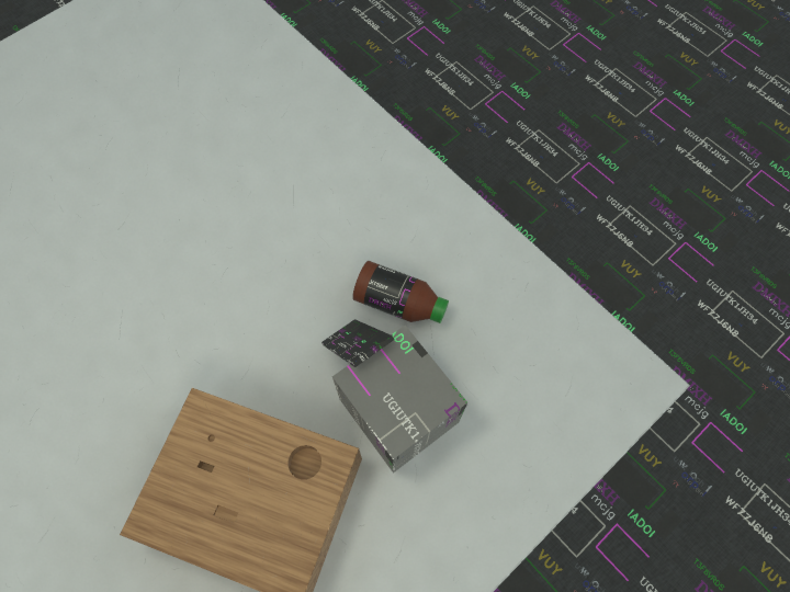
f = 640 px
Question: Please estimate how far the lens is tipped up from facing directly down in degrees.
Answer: Roughly 23°

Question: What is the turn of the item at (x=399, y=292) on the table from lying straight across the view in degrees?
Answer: Roughly 22°

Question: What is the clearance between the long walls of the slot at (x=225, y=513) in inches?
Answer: Roughly 0.4 in

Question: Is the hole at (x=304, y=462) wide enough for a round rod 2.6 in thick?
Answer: No

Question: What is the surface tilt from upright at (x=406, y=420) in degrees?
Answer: Roughly 90°

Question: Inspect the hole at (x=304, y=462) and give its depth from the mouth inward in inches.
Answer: Roughly 0.8 in

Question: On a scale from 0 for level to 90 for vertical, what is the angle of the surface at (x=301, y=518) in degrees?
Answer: Roughly 0°

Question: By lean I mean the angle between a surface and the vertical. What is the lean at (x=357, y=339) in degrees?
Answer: Roughly 34°

